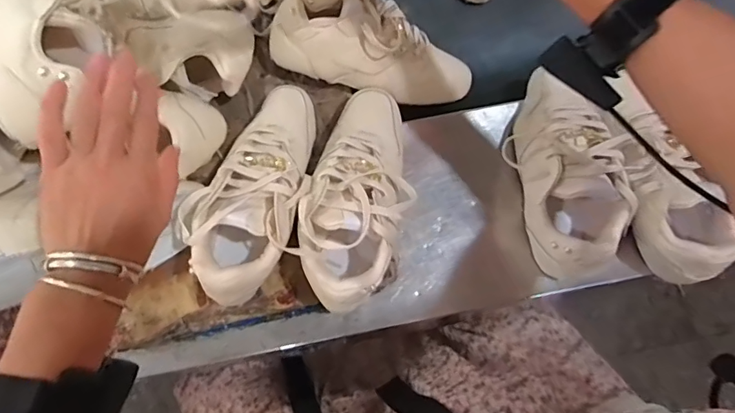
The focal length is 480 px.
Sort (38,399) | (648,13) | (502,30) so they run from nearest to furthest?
(38,399)
(648,13)
(502,30)

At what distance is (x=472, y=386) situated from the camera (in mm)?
475

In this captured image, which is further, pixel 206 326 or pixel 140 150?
pixel 206 326

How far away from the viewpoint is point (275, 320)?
529 millimetres

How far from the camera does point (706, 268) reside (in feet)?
1.672

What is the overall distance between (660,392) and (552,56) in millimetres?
1358

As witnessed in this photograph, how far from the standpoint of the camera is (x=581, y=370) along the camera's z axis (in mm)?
518

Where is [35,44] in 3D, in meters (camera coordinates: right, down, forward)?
(-0.283, -0.138, 0.382)

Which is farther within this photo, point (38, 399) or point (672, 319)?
point (672, 319)

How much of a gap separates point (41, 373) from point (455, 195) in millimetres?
451

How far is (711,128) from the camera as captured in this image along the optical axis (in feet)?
1.100

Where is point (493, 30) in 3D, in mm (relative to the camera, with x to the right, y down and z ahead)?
(190, -268, 729)

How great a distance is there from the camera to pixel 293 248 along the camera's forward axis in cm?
48.0

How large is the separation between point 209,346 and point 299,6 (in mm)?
394

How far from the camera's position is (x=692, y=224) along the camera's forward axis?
22.77 inches

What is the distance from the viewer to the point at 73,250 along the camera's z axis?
11.64 inches

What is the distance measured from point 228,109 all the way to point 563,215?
0.426 metres

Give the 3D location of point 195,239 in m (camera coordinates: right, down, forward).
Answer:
(-0.172, 0.033, 0.465)

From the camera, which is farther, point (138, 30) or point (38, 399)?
point (138, 30)

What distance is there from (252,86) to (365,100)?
0.507ft

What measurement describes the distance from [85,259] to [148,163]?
7.4 centimetres

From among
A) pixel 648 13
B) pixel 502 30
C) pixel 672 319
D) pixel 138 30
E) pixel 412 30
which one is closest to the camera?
pixel 648 13

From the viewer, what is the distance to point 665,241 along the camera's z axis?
0.526 m
